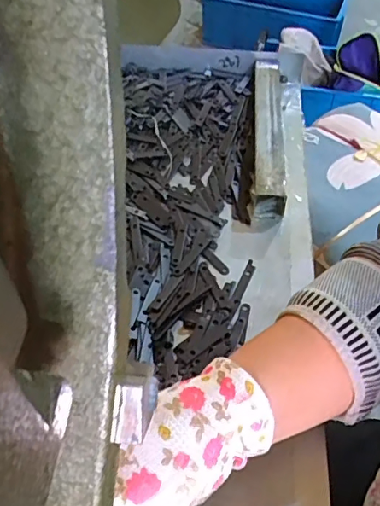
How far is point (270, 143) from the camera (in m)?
0.544
